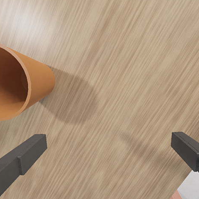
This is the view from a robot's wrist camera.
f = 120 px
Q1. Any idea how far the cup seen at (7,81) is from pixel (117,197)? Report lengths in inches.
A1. They're about 11.2 inches apart.

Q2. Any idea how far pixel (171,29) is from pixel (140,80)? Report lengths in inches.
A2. They're about 3.4 inches apart.

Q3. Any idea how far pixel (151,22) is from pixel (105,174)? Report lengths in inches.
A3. They're about 10.8 inches apart.

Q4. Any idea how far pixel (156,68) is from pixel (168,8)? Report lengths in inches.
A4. They're about 3.4 inches apart.

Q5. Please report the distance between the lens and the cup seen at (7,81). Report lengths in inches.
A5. Close to 7.5 inches.

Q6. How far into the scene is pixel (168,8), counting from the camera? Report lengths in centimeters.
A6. Approximately 17.2 centimeters.

